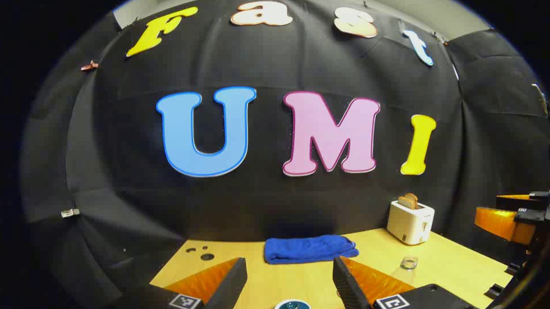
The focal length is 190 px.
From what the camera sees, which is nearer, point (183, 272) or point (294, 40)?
point (183, 272)

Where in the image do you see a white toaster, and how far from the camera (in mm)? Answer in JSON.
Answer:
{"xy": [410, 221], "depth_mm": 478}

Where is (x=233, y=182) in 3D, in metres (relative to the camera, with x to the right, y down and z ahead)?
(-0.139, 0.105, 0.592)

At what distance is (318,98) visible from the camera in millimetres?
554

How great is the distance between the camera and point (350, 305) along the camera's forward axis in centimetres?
6.3

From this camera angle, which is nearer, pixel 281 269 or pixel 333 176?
pixel 281 269

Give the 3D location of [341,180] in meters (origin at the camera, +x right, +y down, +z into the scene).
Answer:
(0.237, 0.101, 0.610)

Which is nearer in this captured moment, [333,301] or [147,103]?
[333,301]

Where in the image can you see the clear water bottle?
(408, 267)

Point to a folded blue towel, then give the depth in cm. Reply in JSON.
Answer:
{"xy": [310, 248], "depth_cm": 57.5}

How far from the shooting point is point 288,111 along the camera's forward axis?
563mm

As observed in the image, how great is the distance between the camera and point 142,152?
0.531 m

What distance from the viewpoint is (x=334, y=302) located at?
28.3cm

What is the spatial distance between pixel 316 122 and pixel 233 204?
0.423 meters

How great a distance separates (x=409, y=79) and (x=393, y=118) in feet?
0.812

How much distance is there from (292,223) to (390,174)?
45.2 cm

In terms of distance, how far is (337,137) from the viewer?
1.879ft

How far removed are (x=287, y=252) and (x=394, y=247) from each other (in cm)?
41.3

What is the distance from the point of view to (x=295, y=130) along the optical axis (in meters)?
0.569

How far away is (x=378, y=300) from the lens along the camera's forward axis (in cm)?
5.0
